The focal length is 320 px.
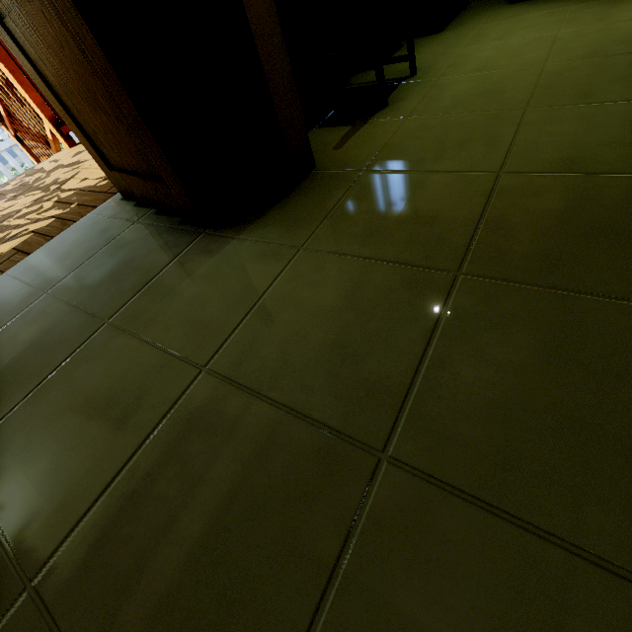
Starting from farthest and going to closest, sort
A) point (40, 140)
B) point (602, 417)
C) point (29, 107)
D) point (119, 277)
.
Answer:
point (40, 140), point (29, 107), point (119, 277), point (602, 417)

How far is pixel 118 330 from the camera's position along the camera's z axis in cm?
103

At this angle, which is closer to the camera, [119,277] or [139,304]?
[139,304]

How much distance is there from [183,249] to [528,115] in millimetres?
1474

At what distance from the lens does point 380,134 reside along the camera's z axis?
1.49m

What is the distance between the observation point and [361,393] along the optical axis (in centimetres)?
67

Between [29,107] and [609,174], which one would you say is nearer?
[609,174]

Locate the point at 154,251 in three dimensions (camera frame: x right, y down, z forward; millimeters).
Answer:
(-673, -270, 1317)

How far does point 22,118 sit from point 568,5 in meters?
4.82

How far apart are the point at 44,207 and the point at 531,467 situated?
284 centimetres

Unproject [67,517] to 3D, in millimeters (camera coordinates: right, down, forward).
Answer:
(-520, 423, 661)

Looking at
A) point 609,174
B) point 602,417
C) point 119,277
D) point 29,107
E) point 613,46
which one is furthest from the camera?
point 29,107

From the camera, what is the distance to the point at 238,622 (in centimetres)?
48

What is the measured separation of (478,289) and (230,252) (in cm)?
83

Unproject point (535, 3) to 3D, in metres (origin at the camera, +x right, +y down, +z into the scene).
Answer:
(1.56, -2.22, 2.24)

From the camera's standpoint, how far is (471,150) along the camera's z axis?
1.19 m

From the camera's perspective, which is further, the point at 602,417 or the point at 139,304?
the point at 139,304

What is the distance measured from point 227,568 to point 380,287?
0.68 m

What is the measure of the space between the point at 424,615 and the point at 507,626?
103 mm

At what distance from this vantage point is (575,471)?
1.63 ft

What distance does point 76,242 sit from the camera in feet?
5.21

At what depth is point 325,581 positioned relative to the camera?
0.49 m

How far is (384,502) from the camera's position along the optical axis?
54 centimetres
